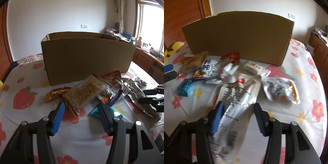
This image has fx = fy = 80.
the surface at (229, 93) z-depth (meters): 0.122
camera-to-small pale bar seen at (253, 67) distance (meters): 0.157
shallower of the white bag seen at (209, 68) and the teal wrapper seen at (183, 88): teal wrapper
